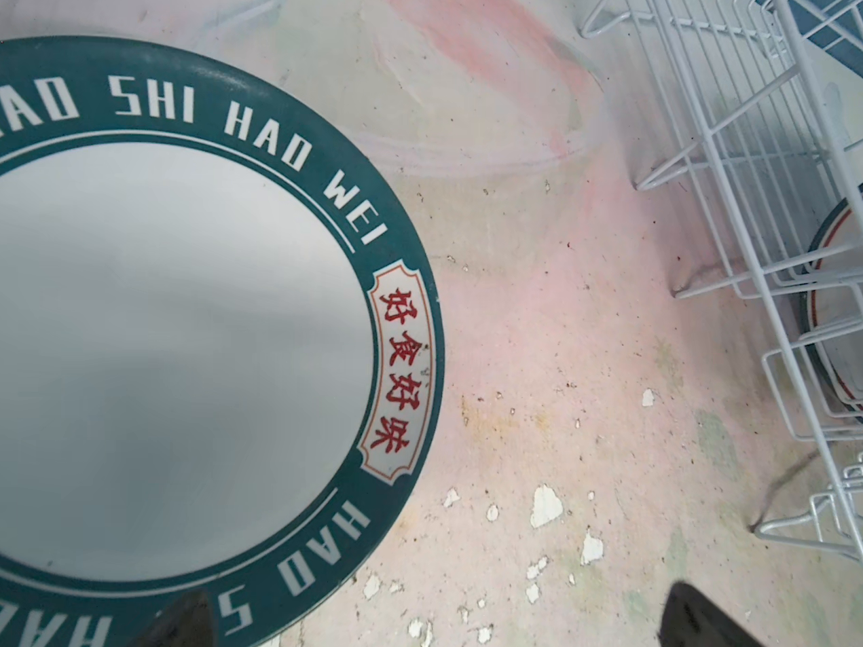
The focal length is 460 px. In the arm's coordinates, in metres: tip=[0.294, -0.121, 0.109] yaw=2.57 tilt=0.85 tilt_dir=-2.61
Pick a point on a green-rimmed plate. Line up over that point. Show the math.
Green-rimmed plate: at (125, 349)
Where the gripper would land: (345, 563)
Gap right in the picture: about -0.069 m
Gap up in the picture: about 0.063 m
Picture right, in the arm's axes = (cos(yaw), sin(yaw)) = (cos(2.57), sin(2.57)) = (-0.841, 0.541)
Picture up, in the arm's axes = (-sin(yaw), cos(yaw)) = (-0.541, -0.841)
Move = gap right * picture right + gap up * picture up = -0.069 * (-0.841, 0.541) + 0.063 * (-0.541, -0.841) = (0.024, -0.090) m
Target = tip + move = (0.294, -0.121) + (0.024, -0.090) = (0.318, -0.211) m
Distance to move = sqrt(0.024^2 + (-0.090)^2) = 0.093 m
Already lined up (within 0.02 m)? 0.093 >= 0.02, so no
